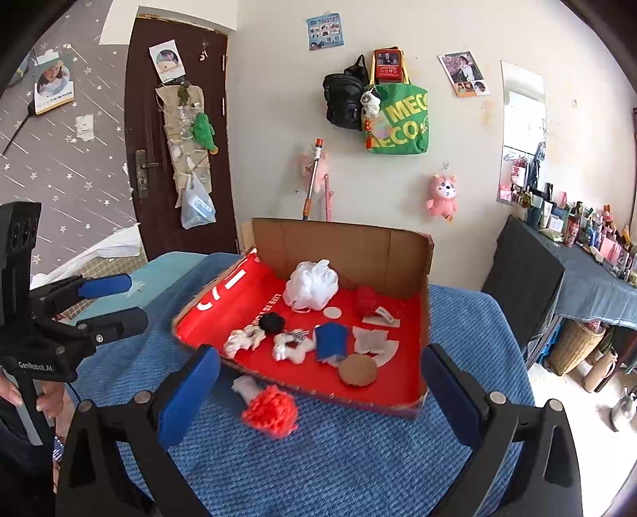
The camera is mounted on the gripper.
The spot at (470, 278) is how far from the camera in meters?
1.340 metres
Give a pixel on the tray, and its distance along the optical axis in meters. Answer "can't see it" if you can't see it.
(414, 247), 0.403 metres
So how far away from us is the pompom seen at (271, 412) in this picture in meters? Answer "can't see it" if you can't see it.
0.210 metres
